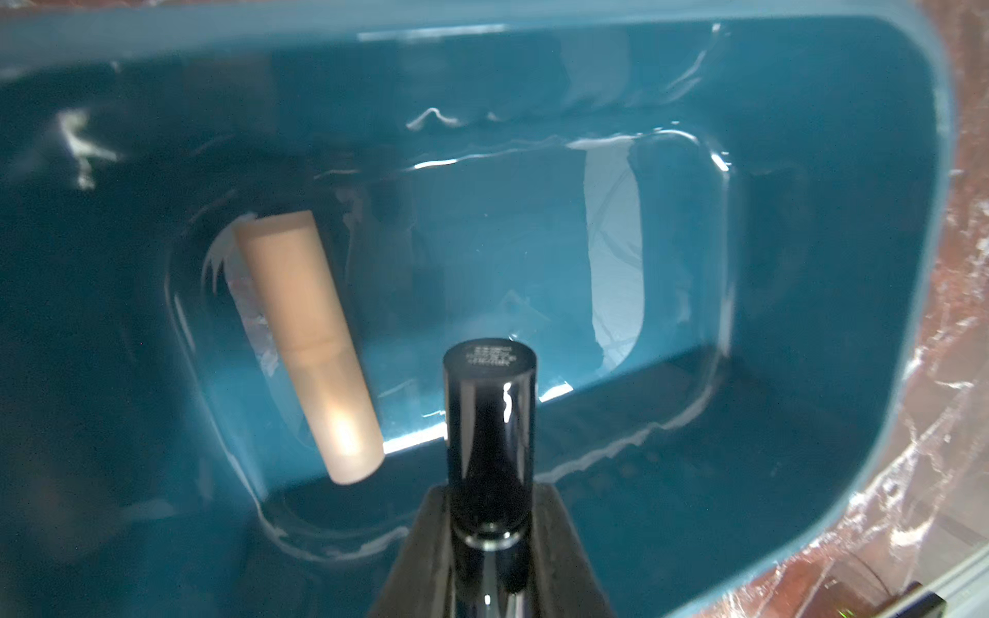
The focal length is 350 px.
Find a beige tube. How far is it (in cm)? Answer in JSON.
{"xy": [279, 243], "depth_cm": 9.4}
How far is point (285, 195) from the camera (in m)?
0.104
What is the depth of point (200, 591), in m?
0.097
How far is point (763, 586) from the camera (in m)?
0.260
